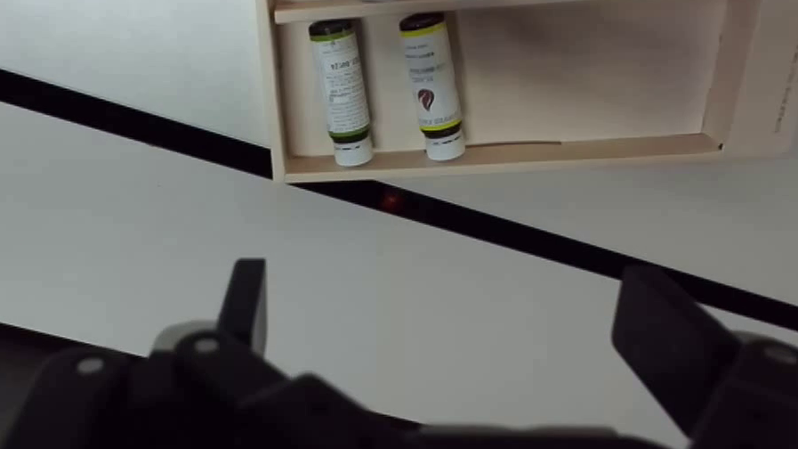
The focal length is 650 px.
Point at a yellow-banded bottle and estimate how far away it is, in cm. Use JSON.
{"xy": [430, 80], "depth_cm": 34.4}
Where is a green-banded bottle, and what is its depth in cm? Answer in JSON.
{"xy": [341, 85], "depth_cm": 34.3}
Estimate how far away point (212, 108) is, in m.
0.373
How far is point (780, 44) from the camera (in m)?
0.337
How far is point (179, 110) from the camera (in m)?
0.373
